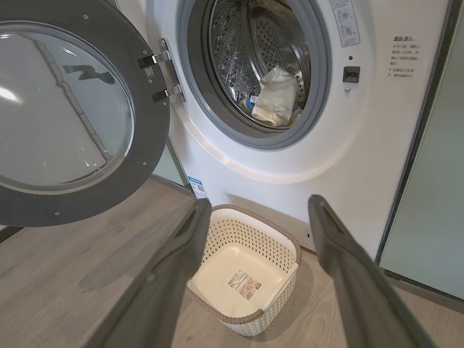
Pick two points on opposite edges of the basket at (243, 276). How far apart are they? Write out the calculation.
Actual span ≈ 24.1 cm
Edges: (227, 326), (263, 217)
Apparent span = √((263 - 227)² + (326 - 217)²) = 115 px
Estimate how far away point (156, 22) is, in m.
0.453
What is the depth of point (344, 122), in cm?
37.0
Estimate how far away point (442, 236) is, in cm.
37.4
